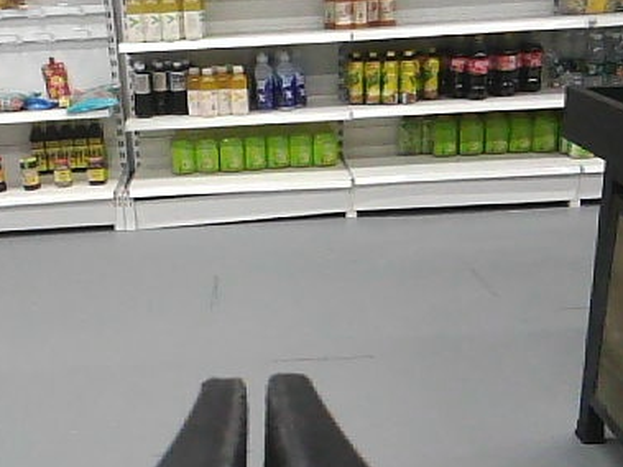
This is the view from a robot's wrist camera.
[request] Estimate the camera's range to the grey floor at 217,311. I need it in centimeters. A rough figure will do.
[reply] Looks like 244 cm.
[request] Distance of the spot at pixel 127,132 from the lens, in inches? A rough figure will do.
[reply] The camera is 133 in from the spot at pixel 127,132.
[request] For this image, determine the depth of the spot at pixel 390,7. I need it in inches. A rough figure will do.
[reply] Maybe 127 in.
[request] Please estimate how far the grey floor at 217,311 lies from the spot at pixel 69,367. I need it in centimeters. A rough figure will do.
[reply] I'd say 49 cm.
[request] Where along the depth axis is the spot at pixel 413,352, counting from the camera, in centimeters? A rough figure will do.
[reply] It's about 218 cm away.
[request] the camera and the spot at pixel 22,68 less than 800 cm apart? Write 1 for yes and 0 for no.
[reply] 1
